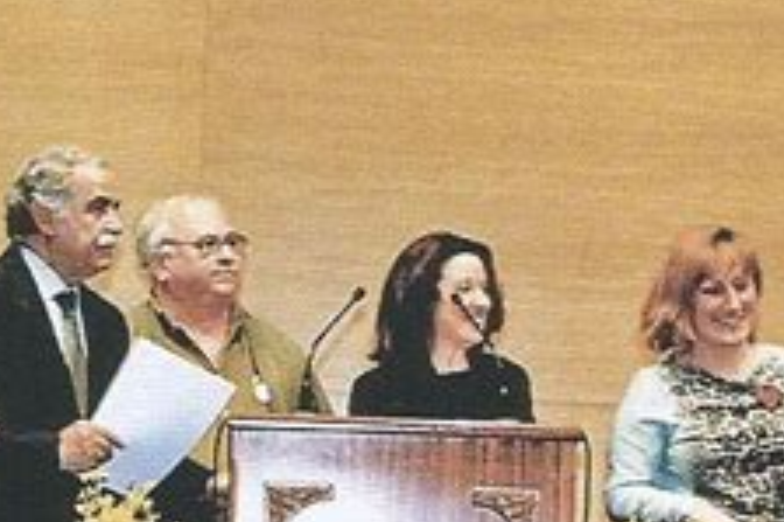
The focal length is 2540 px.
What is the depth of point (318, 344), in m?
4.992
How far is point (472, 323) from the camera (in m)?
4.863
